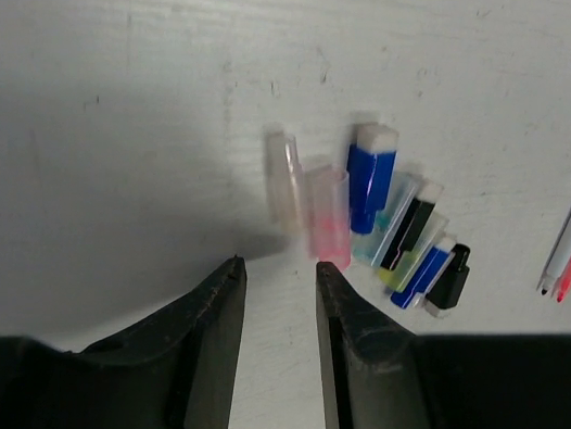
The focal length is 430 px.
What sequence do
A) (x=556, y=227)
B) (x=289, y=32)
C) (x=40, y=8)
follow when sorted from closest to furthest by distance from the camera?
(x=40, y=8)
(x=289, y=32)
(x=556, y=227)

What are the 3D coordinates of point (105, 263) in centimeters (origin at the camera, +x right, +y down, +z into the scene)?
(-5.4, 1.5, 12.8)

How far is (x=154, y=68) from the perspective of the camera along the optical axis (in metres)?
0.111

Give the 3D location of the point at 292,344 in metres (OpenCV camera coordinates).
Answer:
(0.003, 0.057, 0.186)

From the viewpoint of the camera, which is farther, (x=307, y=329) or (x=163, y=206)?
(x=307, y=329)

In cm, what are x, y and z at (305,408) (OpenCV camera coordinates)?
(1.0, 9.8, 21.3)

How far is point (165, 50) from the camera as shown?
11.0 centimetres

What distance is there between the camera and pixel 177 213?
0.132 metres

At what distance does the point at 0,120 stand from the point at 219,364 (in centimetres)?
7.8

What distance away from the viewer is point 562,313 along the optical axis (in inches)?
12.82

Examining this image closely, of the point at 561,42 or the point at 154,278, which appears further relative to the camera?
the point at 561,42

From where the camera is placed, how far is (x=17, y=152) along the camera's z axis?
105 mm

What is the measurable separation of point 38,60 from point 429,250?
0.511 feet

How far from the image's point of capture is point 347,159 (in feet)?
0.506

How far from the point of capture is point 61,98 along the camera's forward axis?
0.104 meters

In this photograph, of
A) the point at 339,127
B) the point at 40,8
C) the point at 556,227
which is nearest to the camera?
the point at 40,8

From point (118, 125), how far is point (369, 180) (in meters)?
0.083

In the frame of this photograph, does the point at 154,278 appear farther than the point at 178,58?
Yes

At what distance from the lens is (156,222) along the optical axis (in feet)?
0.426

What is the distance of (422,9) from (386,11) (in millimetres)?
15

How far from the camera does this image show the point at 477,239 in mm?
219

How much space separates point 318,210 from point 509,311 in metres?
0.195

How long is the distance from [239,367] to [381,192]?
0.303 ft
